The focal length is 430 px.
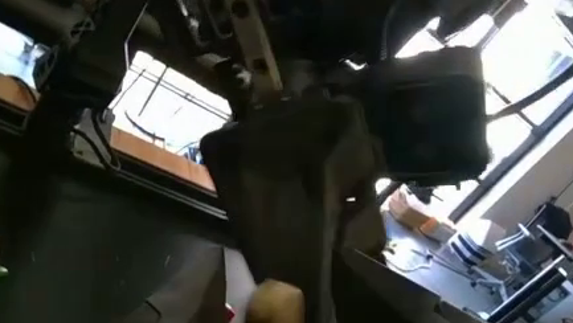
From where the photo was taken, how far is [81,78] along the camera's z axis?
477 mm

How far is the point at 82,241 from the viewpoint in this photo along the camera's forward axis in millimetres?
446

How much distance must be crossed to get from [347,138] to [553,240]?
14.249 ft

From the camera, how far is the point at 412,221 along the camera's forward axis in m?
5.341

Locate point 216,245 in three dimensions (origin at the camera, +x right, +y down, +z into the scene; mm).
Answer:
(-103, 123, 618)

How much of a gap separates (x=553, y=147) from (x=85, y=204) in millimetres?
5565

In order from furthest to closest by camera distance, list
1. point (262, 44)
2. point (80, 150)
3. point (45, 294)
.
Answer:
point (80, 150) → point (45, 294) → point (262, 44)

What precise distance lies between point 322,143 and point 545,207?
5470 millimetres

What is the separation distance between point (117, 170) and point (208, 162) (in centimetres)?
46.6

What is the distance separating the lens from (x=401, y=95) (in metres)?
0.186

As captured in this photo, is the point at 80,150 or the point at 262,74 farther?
the point at 80,150

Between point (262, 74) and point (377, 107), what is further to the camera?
point (377, 107)

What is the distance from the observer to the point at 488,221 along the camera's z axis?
17.702ft

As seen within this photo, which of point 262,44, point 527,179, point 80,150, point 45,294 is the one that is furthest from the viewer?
point 527,179

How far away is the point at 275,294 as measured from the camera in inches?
4.49

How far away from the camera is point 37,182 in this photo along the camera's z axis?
0.476m

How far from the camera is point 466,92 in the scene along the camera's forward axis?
179 millimetres

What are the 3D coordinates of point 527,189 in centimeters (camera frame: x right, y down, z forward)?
(274.1, 33.7, 517.6)

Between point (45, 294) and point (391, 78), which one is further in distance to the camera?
point (45, 294)

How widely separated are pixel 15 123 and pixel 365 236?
0.512m

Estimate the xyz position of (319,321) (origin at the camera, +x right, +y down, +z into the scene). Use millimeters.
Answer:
(9, 44, 116)

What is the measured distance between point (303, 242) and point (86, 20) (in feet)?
1.471

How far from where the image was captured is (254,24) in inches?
5.99
